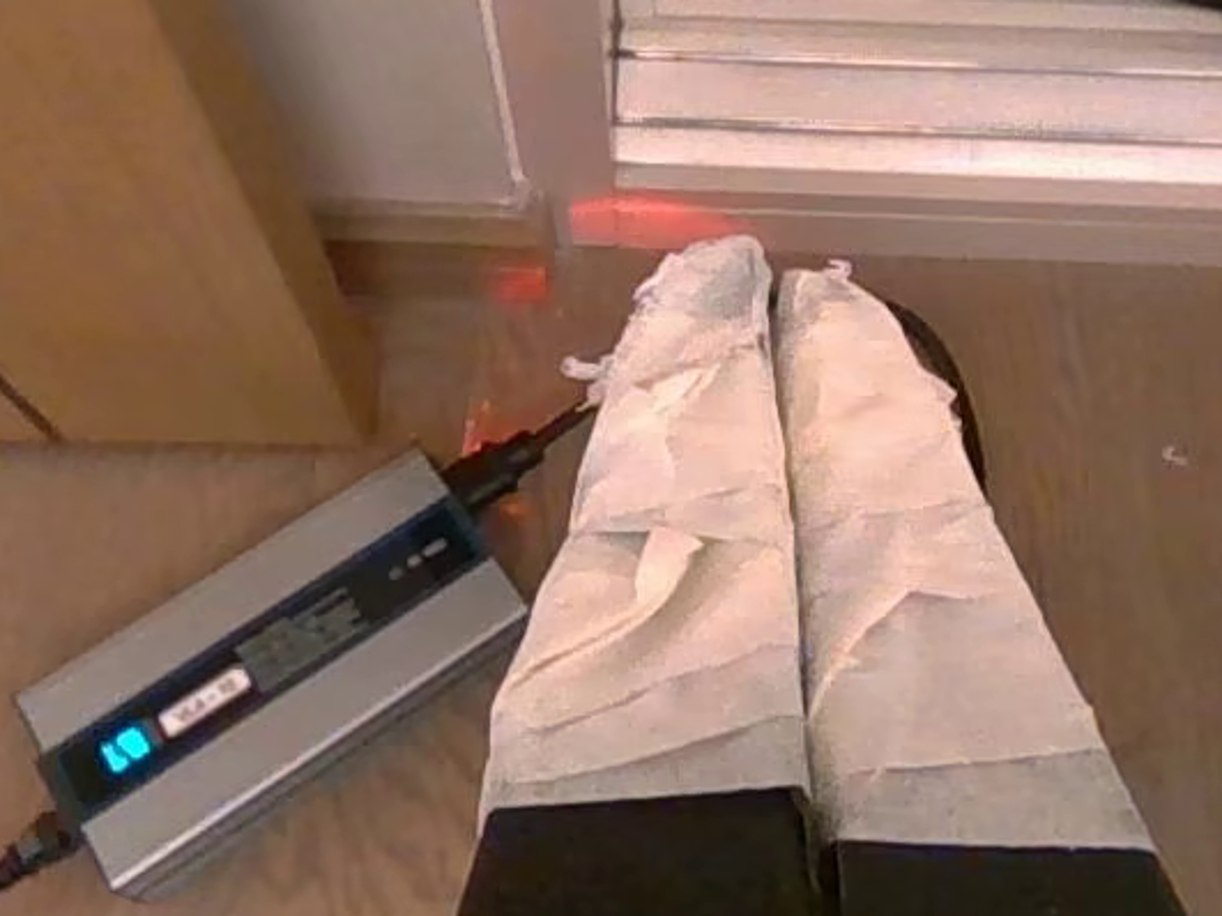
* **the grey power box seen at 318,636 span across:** 101 millimetres.
